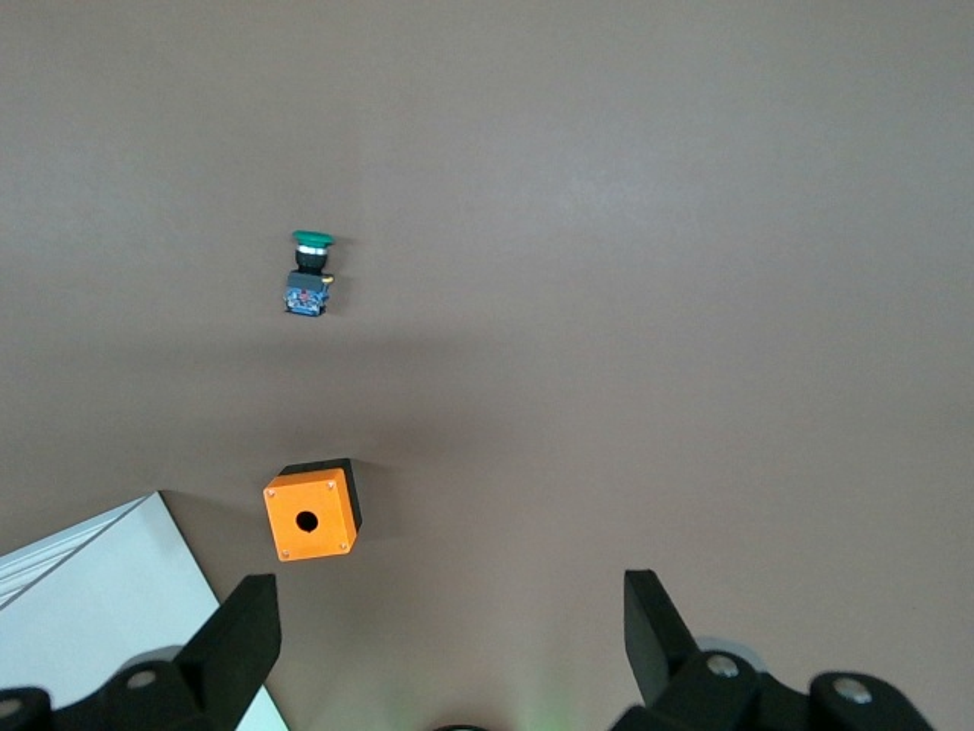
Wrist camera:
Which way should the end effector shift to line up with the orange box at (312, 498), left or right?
For alignment with the orange box at (312, 498), the direction of travel is left.
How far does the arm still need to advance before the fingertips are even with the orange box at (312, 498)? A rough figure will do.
Looking down the gripper's axis, the fingertips are behind the orange box at (312, 498) by 40 centimetres.
